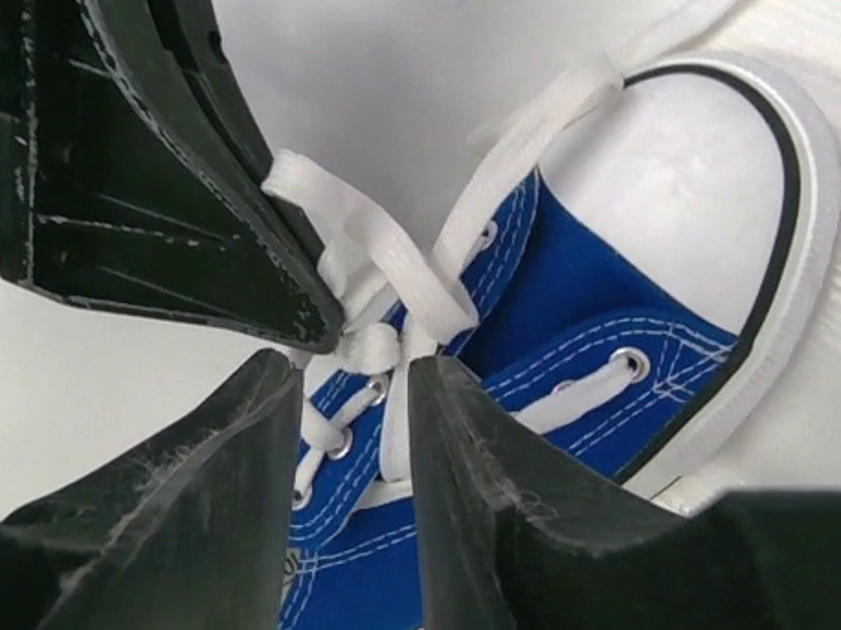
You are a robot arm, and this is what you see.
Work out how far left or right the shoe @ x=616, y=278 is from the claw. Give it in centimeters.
The left-right offset of the shoe @ x=616, y=278 with respect to the end effector is 6.3 centimeters right.
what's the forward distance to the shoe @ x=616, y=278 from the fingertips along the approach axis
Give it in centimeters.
The remaining forward travel before the fingers are even with the shoe @ x=616, y=278 is 4.0 centimeters.
